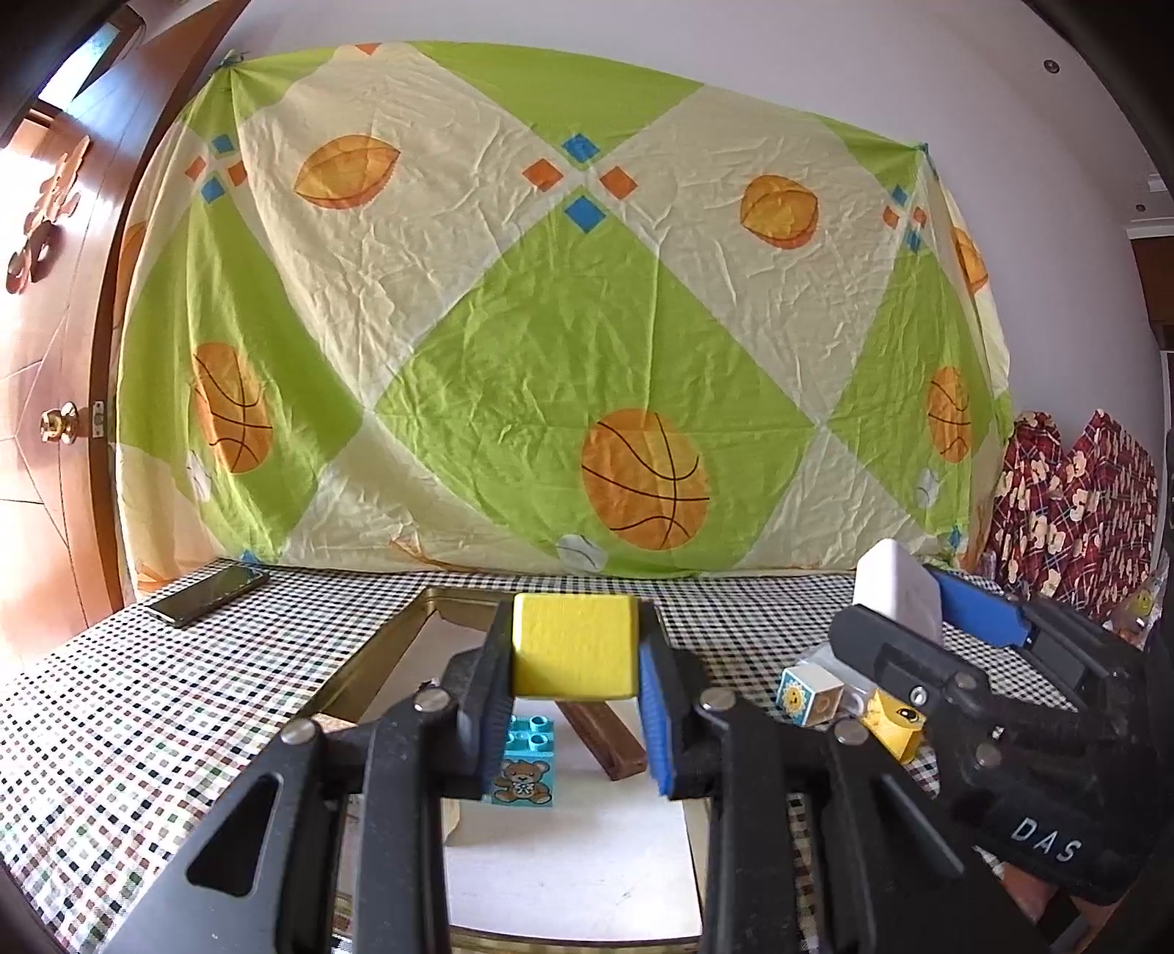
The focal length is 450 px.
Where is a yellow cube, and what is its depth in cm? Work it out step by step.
Location: (572, 641)
Opposite edges: (513, 646), (636, 646)
Apparent size = 636 - 513 = 123 px
Physical size ≈ 2.8 cm
Depth = focal length * physical size / apparent size = 450 * 2.8 / 123 = 10.2 cm
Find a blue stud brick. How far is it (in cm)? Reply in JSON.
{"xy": [523, 783], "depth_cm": 18.6}
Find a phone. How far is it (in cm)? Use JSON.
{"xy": [226, 584], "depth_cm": 39.3}
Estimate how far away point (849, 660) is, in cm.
10.9
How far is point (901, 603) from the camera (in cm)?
11.1
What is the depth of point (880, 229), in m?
0.482
